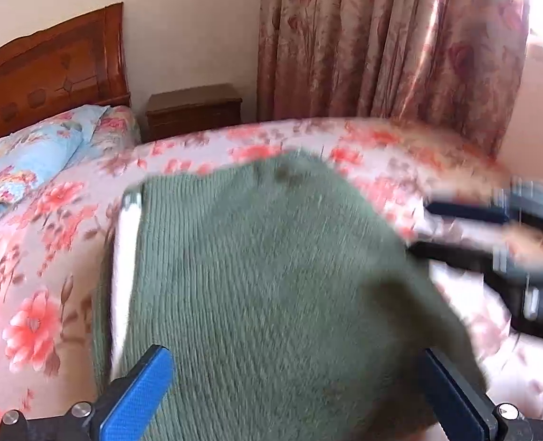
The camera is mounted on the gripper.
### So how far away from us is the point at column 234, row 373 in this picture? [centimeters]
10.5

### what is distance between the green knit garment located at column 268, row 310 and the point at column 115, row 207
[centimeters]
25.2

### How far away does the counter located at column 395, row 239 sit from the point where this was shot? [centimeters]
not in frame

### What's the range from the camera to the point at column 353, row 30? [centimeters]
68.1

